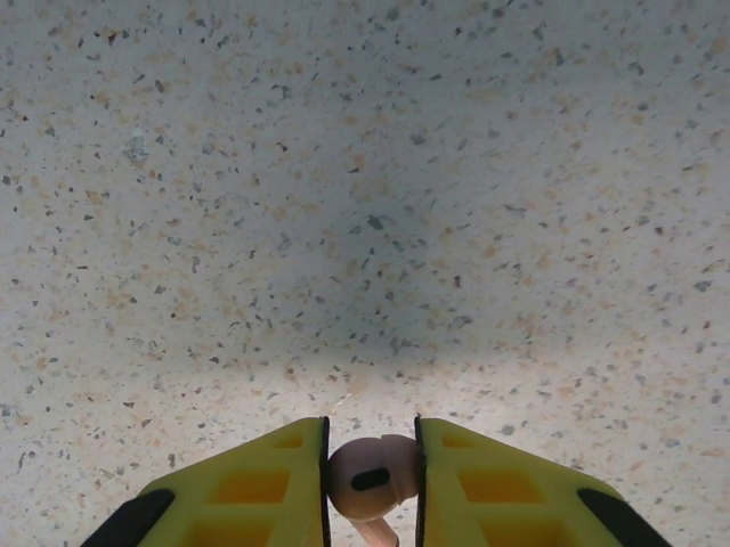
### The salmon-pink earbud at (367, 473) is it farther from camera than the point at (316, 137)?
No

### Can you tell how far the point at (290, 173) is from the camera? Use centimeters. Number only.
12.9

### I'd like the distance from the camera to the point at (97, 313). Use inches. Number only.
5.3

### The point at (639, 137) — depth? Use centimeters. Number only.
12.5

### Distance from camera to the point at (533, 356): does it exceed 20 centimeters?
No

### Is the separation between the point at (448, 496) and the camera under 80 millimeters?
Yes

